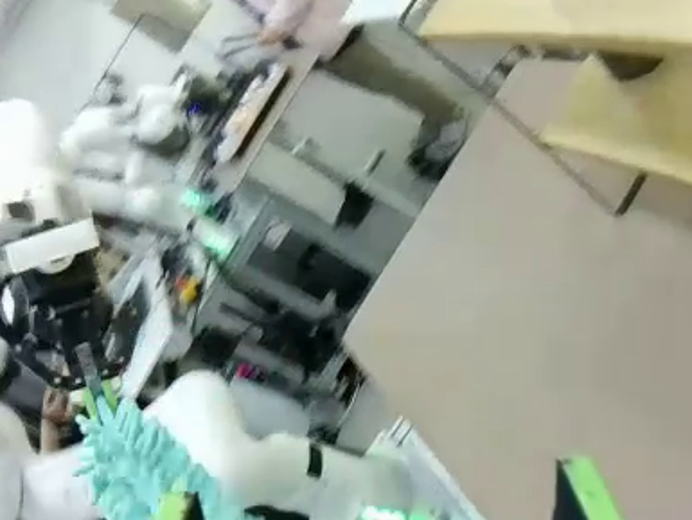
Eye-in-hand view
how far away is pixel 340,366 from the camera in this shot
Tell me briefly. The range from the camera to pixel 340,366 is 276.1 centimeters.
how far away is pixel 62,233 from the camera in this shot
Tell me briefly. The range from the camera to pixel 62,233 is 52.8 centimeters.
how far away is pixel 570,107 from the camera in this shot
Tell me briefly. The range from the camera to pixel 570,107 is 62.6 centimeters.
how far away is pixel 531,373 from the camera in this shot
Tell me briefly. The range from the camera to pixel 531,373 is 72.1 centimeters.
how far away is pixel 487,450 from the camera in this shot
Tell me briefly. The range from the camera to pixel 487,450 is 71.7 centimeters.
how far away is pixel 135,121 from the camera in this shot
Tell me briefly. The range from the camera to pixel 135,121 is 228.0 centimeters.
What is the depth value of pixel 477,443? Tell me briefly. The distance from the camera to pixel 477,443 is 74.0 centimeters.
